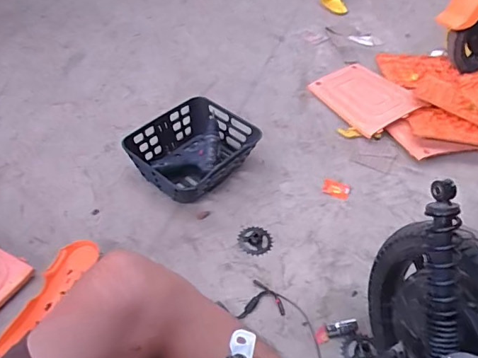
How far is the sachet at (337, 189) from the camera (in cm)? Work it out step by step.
Opposite edges: (322, 185), (349, 193)
Actual span ≈ 8.1 cm
Span in the image = sqrt((349 - 322)^2 + (193 - 185)^2) = 28 px
Focal length ≈ 430 px
Depth = focal length * actual span / span in the image = 430 * 8.1 / 28 = 124.4 cm
